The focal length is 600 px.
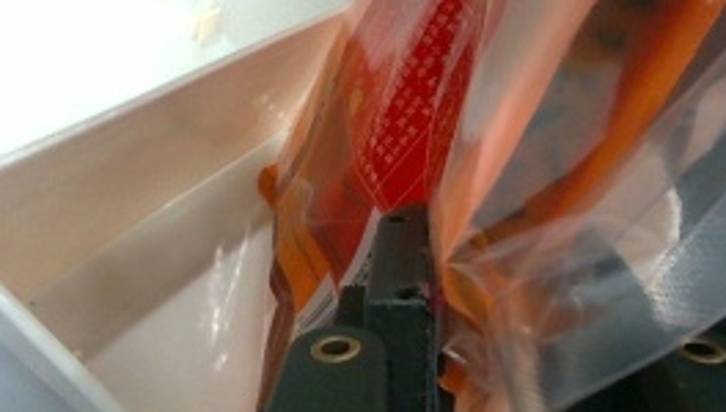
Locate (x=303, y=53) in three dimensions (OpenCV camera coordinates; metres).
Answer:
(-0.018, -0.048, 0.195)

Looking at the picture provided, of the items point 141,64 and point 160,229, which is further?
point 141,64

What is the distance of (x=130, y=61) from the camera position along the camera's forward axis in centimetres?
23.3

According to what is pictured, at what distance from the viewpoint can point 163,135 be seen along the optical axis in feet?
0.549

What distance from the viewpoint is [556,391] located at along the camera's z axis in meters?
0.074

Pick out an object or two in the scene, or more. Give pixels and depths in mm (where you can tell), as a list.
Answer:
- tub [119, 240]: 196 mm
- packet [490, 127]

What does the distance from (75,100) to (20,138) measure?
0.024 m

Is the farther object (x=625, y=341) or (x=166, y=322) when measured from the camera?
(x=166, y=322)

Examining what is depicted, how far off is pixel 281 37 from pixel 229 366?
101 millimetres

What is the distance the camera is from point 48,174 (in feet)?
0.456

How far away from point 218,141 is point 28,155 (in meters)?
0.077

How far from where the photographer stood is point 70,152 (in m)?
0.138

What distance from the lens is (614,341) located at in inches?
2.71

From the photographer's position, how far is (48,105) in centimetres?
20.9

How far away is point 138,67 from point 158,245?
0.243 feet

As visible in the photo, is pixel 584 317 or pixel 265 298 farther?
pixel 265 298

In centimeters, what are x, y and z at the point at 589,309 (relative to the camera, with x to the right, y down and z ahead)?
(2.8, 1.3, 7.0)

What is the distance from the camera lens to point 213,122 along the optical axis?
0.185m
